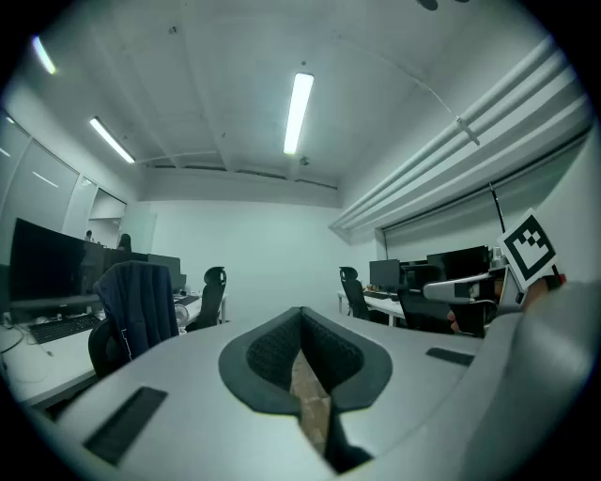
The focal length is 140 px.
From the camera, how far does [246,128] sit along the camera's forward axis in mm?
2233

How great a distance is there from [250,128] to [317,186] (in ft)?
7.613

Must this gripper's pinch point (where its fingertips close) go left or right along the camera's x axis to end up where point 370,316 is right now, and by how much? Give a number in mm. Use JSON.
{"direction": "right", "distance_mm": 842}

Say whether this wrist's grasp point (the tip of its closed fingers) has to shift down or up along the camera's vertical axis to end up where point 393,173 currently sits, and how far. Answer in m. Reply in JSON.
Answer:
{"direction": "up", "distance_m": 0.814}

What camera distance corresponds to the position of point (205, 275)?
1.169 meters

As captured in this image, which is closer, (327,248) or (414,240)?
(414,240)

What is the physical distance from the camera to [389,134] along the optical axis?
203.8cm

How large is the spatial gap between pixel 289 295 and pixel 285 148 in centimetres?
286.7

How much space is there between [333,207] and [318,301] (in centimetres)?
250.0

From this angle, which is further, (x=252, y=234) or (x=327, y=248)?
(x=327, y=248)

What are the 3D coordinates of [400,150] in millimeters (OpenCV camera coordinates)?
(1674, -1445, 1871)

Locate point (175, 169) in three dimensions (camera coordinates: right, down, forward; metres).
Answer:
(-3.528, -1.929, 3.060)

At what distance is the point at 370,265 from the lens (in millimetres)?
2050

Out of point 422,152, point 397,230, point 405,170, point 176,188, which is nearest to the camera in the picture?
point 422,152

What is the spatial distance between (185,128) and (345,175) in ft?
12.850

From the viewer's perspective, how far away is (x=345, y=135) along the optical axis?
2.372m

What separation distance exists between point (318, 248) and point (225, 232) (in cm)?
221.5

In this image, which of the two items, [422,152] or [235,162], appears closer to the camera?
[422,152]

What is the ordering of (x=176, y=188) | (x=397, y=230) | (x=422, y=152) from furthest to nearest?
(x=176, y=188), (x=397, y=230), (x=422, y=152)

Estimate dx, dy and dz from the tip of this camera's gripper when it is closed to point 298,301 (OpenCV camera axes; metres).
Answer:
(-0.044, 1.375, 2.939)

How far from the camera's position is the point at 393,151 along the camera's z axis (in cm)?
201.2

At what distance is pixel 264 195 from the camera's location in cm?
347.9

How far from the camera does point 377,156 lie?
2.411 meters

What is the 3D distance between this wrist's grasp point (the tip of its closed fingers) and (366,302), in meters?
1.772

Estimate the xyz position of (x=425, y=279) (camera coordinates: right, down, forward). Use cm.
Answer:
(77.8, 26.0, 69.6)

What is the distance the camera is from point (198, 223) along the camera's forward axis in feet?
9.574

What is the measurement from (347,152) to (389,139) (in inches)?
37.27
